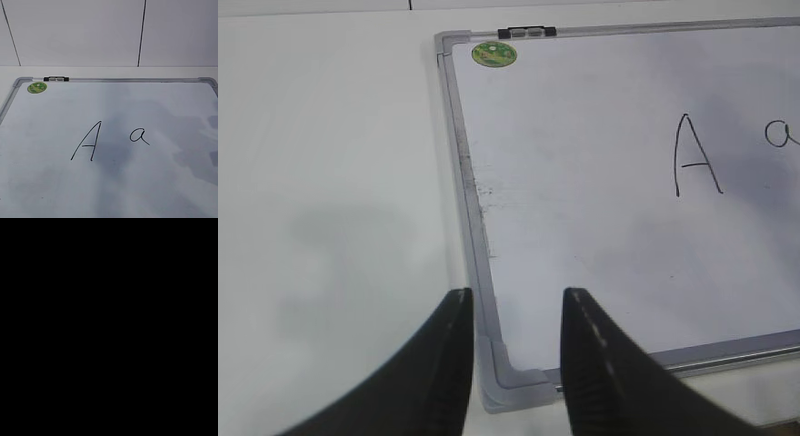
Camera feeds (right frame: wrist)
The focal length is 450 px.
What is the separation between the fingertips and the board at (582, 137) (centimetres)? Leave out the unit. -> 35.6
